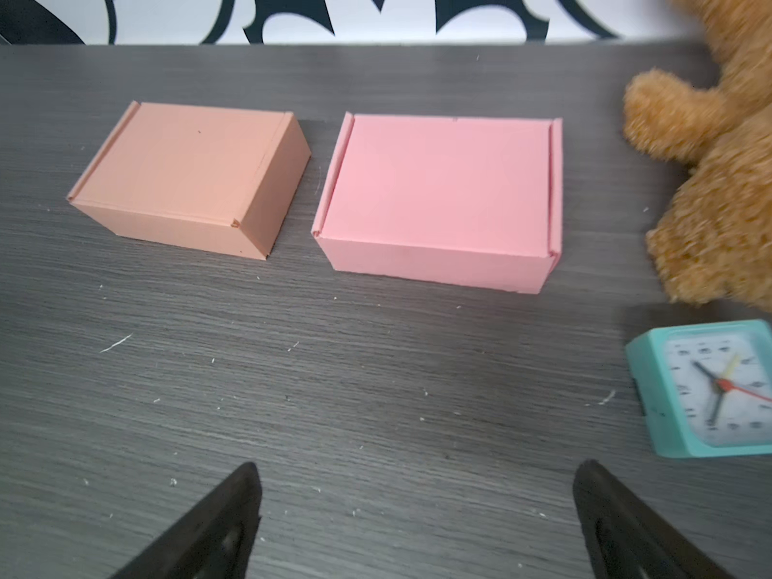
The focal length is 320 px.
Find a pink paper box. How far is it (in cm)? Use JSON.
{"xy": [442, 201], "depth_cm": 20.9}
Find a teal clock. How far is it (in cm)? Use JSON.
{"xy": [725, 405], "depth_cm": 15.7}
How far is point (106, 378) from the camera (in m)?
0.233
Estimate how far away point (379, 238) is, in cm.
20.3
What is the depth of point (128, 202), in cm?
24.0
